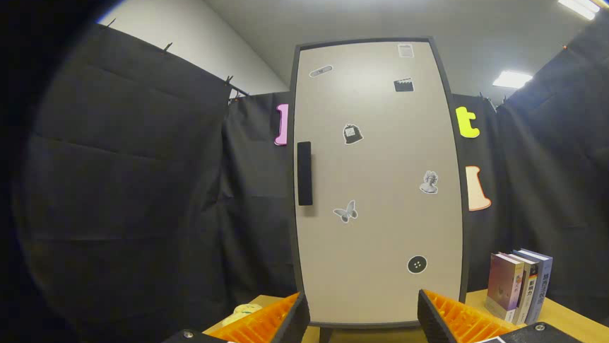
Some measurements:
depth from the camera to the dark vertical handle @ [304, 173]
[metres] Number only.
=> 0.459
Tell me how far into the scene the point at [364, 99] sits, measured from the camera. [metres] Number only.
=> 0.486
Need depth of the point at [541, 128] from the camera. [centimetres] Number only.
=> 76.0
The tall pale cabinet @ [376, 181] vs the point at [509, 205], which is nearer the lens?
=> tall pale cabinet @ [376, 181]
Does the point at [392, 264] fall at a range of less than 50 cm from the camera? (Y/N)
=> Y
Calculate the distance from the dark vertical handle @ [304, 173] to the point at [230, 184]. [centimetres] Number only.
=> 85.9
